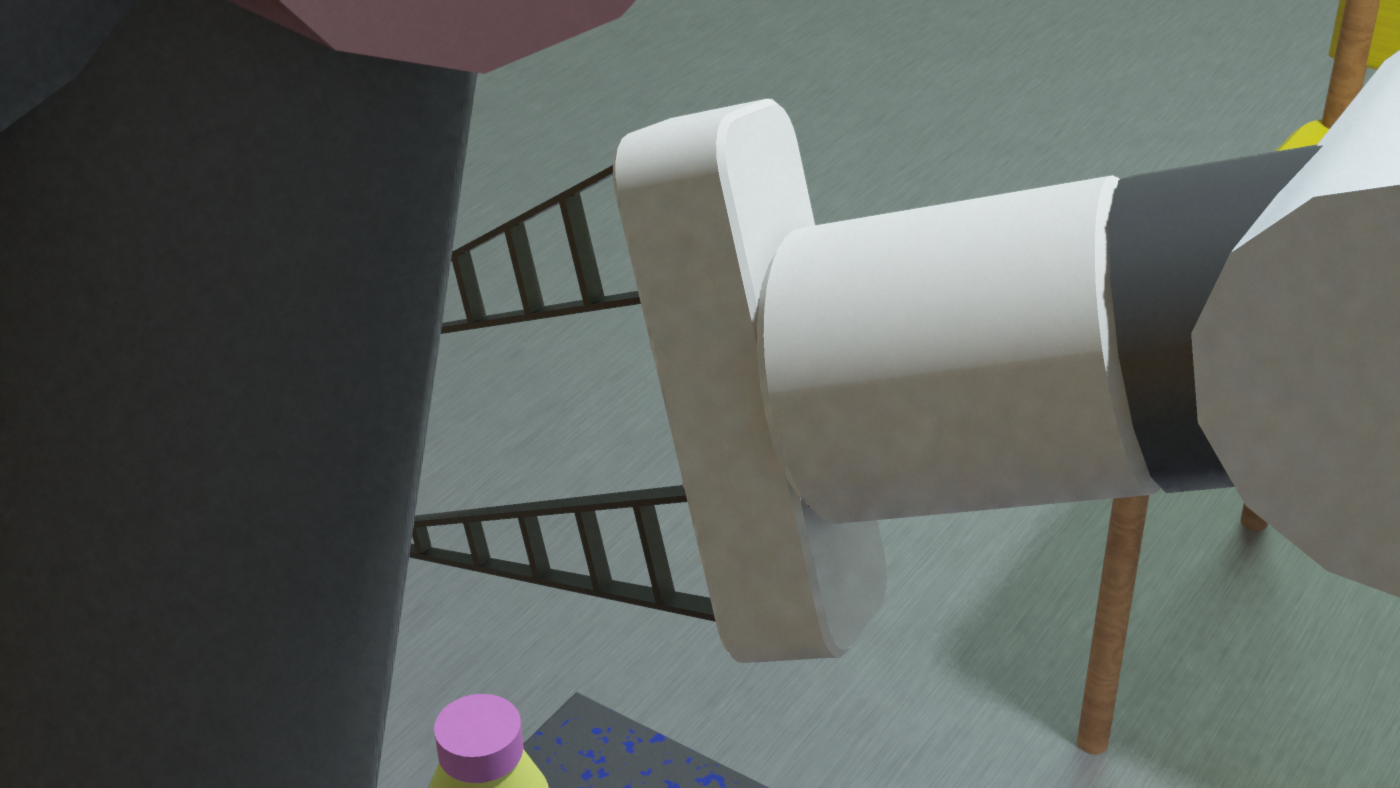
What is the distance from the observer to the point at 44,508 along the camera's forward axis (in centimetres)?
21.3

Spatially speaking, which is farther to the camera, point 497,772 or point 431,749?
point 431,749

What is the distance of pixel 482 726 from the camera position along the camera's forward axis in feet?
2.039

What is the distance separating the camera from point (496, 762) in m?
0.614

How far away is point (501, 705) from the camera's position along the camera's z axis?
63.0 cm

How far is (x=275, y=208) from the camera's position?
203 millimetres

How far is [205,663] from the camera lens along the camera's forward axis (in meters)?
0.224

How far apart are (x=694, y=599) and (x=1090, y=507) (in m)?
1.493

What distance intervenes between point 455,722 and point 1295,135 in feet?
3.893

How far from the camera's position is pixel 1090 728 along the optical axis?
1588 millimetres

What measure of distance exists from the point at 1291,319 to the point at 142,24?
0.737ft

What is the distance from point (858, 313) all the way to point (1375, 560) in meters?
0.115

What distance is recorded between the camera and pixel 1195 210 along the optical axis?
36.0cm

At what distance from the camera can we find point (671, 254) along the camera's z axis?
40.1 centimetres

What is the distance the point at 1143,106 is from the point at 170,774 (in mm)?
2568

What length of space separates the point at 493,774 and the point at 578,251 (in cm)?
25.1

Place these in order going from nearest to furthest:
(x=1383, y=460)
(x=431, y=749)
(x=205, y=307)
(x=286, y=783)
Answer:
(x=205, y=307)
(x=286, y=783)
(x=1383, y=460)
(x=431, y=749)

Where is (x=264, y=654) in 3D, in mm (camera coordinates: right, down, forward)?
(-56, 33, 229)

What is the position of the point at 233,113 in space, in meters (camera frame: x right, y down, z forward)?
(-0.051, -0.031, 0.196)

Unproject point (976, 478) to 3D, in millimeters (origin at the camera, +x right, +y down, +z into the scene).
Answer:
(59, 18, 385)

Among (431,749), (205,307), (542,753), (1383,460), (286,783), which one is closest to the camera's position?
(205,307)

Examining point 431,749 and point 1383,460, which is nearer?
point 1383,460

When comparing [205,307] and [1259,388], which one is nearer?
[205,307]
